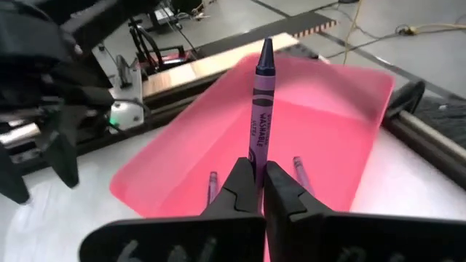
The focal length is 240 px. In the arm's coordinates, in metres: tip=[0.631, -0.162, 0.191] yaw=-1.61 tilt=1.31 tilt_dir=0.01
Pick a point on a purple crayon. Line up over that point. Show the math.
Purple crayon: pixel (264, 83)
Going straight down, the gripper lands at: (257, 171)
Gap right in the image ≈ 0.009 m
Gap up in the image ≈ 0.004 m
Image right, in the arm's axes = (cos(yaw), sin(yaw)) = (cos(-1.61), sin(-1.61)) = (-0.039, -0.999)
Image up, in the arm's axes = (-sin(yaw), cos(yaw)) = (0.999, -0.039)
Move = gap right · image right + gap up · image up = 0.009 · (-0.039, -0.999) + 0.004 · (0.999, -0.039) = (0.004, -0.009) m
Goal = tip + move = (0.631, -0.162) + (0.004, -0.009) = (0.635, -0.171) m
Length of the move = √(0.004² + (-0.009)²) = 0.010 m
Already lined up (within 0.02 m)? 0.010 < 0.02, so yes
